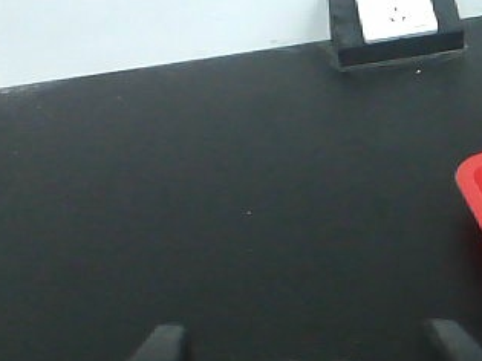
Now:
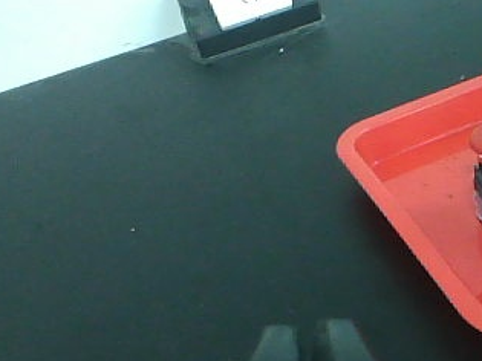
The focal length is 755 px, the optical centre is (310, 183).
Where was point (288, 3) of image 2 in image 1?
[433, 28]
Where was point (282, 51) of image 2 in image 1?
[418, 72]
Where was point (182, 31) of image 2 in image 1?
[327, 38]
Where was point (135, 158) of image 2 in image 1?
[262, 147]
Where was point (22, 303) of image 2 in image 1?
[138, 259]
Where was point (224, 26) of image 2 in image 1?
[367, 40]
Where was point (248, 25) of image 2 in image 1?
[391, 42]
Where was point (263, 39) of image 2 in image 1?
[403, 57]
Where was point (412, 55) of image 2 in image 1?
out of view
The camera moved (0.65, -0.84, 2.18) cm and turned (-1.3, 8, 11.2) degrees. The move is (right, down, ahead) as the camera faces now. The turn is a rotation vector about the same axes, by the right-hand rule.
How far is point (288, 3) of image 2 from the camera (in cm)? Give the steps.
In image 1: (433, 28)
Lens distortion: small
With the camera's turn undone = (433, 28) rotated by (1.3, -8, -11.2) degrees = (294, 1)
Shift in x = 294 - 288 = 6 px, too small to triangulate
Depth by eye ~ 84.9 cm
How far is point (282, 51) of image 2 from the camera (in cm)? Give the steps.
In image 1: (418, 72)
Lens distortion: small
With the camera's turn undone = (418, 72) rotated by (1.3, -8, -11.2) degrees = (288, 47)
Shift in x = 288 - 282 = 6 px, too small to triangulate
Depth by eye ~ 82.3 cm
